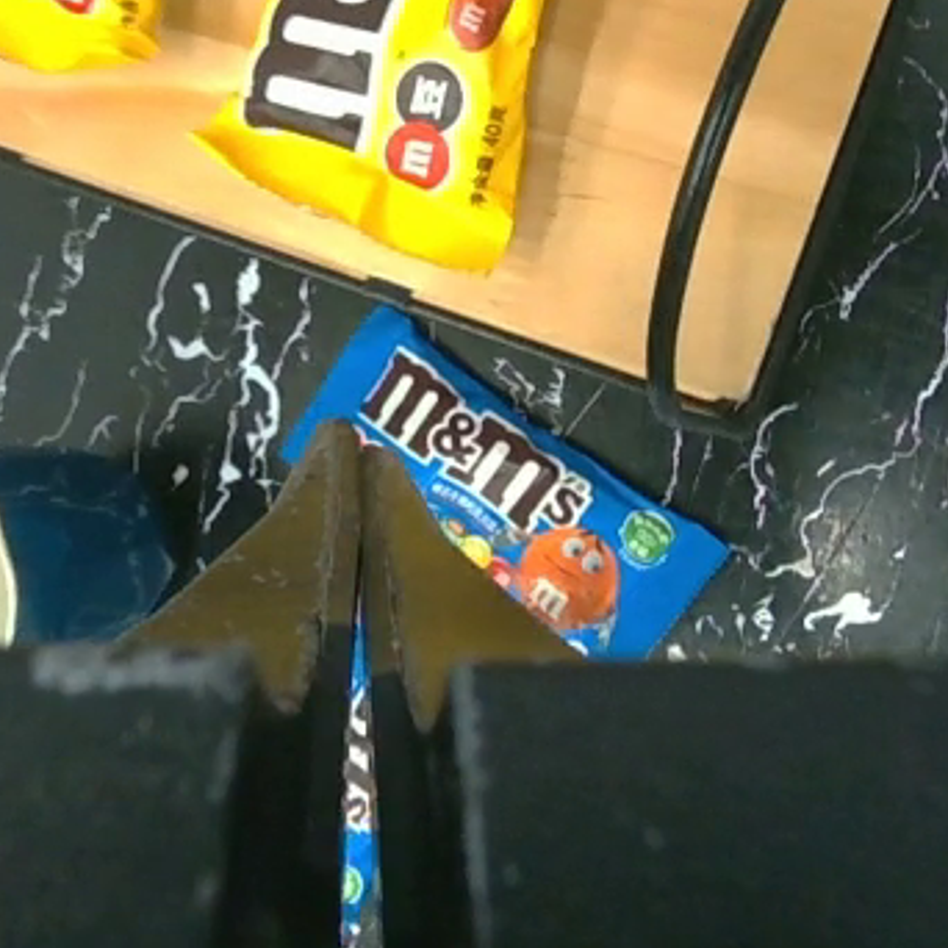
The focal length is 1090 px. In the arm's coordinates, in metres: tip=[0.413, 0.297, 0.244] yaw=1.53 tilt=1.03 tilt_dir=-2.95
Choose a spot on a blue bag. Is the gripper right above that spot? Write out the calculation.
Blue bag: pixel (541, 511)
Spot straight below the gripper: (613, 459)
Offset right in the picture ≈ -0.019 m
Offset up in the picture ≈ -0.016 m
Picture right, in the arm's axes = (cos(yaw), sin(yaw)) = (cos(1.53), sin(1.53)) = (0.041, 0.999)
Picture up, in the arm's axes = (-sin(yaw), cos(yaw)) = (-0.999, 0.041)
Move = offset right · picture right + offset up · picture up = -0.019 · (0.041, 0.999) + (-0.016) · (-0.999, 0.041) = (0.015, -0.020) m
Target = tip + move = (0.413, 0.297) + (0.015, -0.020) = (0.428, 0.277) m
Distance to move = √(0.015² + (-0.020)²) = 0.025 m
Lined up (within 0.02 m)? 0.025 ≥ 0.02, so no
